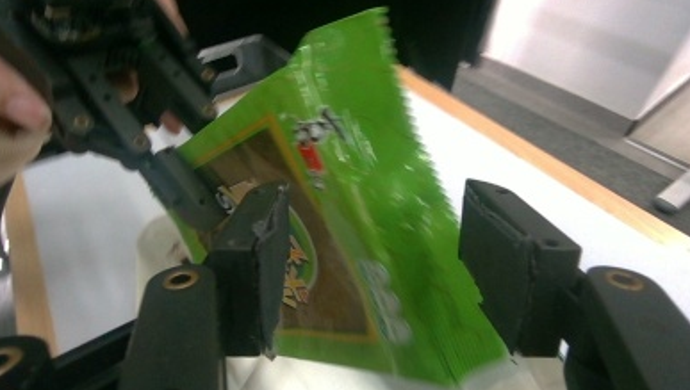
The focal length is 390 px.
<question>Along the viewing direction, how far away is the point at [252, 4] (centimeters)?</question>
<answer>87.1 cm, roughly.</answer>
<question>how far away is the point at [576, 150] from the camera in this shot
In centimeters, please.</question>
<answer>Around 149.6 cm.</answer>
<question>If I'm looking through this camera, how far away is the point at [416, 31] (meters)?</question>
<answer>Looks like 1.360 m.</answer>
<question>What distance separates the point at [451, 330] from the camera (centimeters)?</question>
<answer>Maybe 11.9 cm.</answer>
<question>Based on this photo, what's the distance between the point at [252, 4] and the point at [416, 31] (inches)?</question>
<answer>Roughly 27.2 in in a straight line.</answer>
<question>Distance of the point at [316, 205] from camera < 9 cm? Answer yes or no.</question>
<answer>No</answer>
